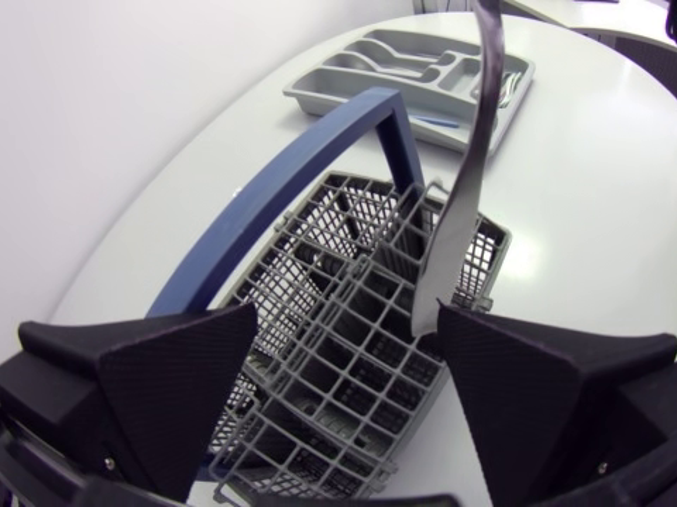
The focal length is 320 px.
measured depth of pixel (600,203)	28.3cm
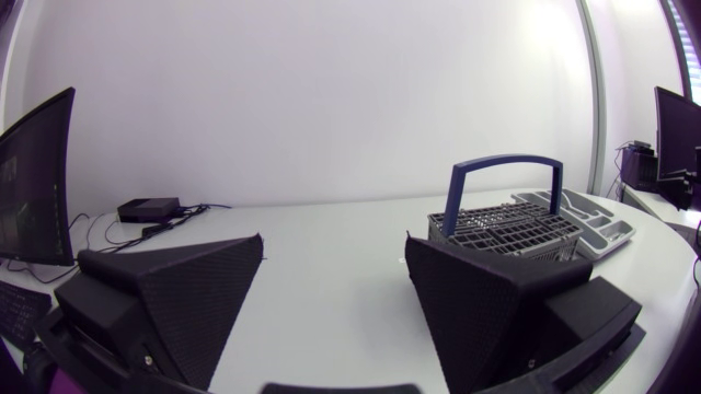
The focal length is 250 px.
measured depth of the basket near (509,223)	28.8cm
